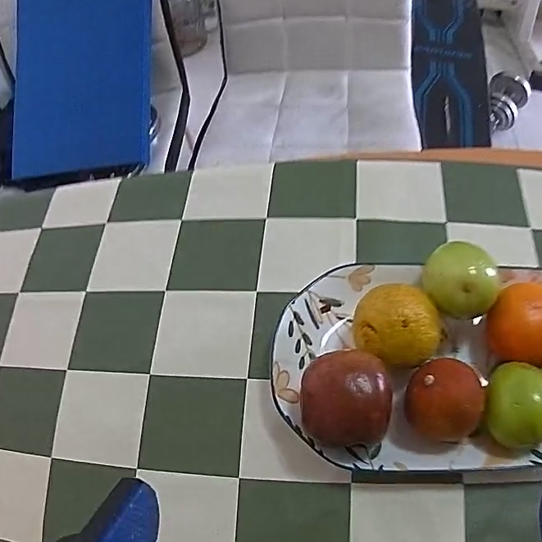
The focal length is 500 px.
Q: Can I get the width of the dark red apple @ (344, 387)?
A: approx. 5.7 cm
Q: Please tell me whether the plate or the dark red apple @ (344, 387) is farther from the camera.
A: the plate
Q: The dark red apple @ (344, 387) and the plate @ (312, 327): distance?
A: approx. 9.0 cm
